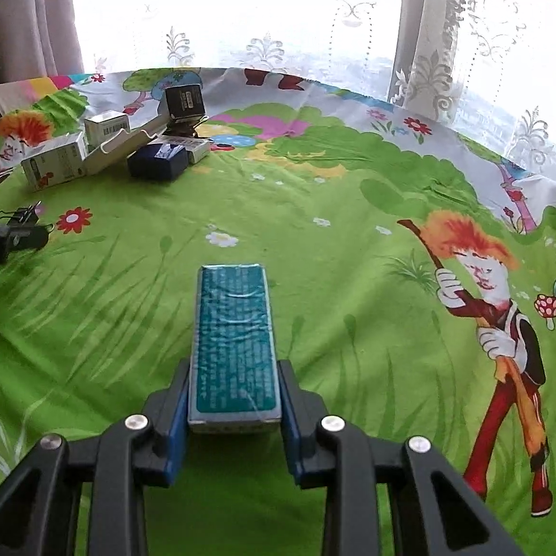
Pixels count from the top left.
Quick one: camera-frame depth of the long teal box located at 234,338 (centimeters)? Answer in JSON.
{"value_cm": 11}

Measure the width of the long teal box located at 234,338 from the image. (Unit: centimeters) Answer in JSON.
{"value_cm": 3}

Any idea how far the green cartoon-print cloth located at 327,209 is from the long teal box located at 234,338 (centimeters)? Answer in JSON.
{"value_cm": 15}

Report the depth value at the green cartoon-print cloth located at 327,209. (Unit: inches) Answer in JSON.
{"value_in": 9}

